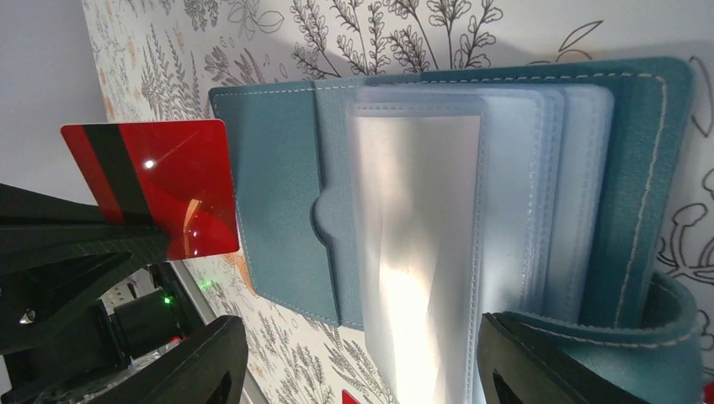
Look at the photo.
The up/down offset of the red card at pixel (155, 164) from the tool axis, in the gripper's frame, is 2.4 cm up.
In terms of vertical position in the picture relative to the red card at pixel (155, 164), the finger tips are further down.
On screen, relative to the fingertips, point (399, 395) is lower.
